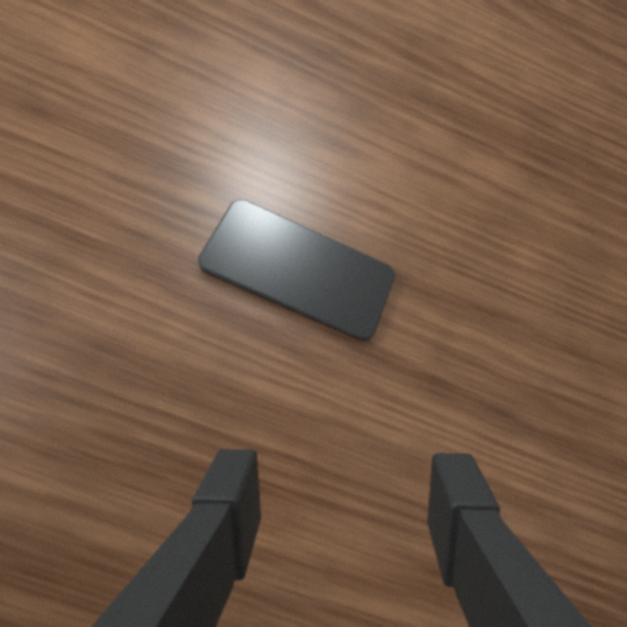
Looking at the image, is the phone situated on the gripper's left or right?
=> left
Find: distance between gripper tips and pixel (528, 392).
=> 10.8 inches
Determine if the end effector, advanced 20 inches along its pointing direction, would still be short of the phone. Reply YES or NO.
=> NO
